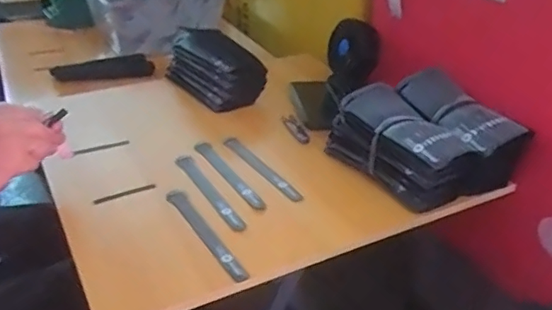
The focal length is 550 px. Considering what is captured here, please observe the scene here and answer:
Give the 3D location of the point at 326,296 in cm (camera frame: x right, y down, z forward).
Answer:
(12.0, 33.7, 130.7)

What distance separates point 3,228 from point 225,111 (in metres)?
0.420

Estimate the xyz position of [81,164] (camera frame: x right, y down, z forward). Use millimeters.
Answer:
(-322, 16, 928)

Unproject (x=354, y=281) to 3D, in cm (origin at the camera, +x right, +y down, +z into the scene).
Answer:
(18.8, 30.1, 131.2)

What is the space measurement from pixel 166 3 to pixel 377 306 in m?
0.940

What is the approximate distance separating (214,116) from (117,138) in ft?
0.588

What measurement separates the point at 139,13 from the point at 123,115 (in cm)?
48.3

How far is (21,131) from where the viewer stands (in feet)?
2.426

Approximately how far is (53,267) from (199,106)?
40.4 centimetres

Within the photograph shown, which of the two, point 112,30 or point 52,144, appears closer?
point 52,144

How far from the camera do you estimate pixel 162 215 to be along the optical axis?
0.767 meters

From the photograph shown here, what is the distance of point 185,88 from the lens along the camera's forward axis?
109.5cm

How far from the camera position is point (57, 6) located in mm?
1962

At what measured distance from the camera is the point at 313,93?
3.780 ft

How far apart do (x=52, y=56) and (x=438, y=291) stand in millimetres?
1292

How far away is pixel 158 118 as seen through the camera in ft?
3.463

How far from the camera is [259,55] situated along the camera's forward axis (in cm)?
188.6

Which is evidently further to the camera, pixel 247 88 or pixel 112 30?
pixel 112 30

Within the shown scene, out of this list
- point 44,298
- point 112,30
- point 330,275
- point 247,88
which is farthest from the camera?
point 112,30

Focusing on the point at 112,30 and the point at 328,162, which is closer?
the point at 328,162

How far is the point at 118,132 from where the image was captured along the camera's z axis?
1016 mm

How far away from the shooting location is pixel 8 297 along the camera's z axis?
0.764m

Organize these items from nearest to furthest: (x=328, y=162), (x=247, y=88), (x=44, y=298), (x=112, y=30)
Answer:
1. (x=44, y=298)
2. (x=328, y=162)
3. (x=247, y=88)
4. (x=112, y=30)
